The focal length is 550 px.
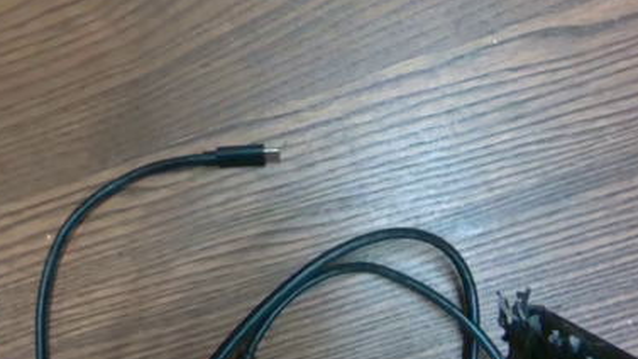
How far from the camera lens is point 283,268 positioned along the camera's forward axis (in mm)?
251

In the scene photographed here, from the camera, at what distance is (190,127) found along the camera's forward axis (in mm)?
264

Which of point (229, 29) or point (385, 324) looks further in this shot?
point (229, 29)

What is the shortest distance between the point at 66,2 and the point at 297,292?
0.195m

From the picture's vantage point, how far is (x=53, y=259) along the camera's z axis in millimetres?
251

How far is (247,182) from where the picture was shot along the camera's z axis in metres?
0.259

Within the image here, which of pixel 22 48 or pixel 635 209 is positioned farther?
pixel 22 48

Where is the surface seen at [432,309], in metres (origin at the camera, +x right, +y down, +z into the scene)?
(0.047, 0.055, 0.247)

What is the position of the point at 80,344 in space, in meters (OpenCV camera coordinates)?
(-0.110, 0.076, 0.247)

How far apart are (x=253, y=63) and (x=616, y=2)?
17.4cm

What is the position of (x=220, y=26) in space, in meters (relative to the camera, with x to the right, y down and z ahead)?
(-0.050, -0.078, 0.273)

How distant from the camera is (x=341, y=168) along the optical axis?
0.259 metres

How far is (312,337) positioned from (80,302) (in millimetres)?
108

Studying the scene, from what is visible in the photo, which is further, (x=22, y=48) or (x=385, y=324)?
(x=22, y=48)

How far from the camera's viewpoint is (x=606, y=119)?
0.854 feet

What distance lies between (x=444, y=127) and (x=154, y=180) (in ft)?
0.454

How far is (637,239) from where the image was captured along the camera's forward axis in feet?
0.824

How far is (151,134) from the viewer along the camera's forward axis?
0.865 ft

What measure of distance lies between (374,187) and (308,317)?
65mm

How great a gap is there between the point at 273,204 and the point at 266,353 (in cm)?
6.5

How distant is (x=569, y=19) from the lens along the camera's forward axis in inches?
10.59
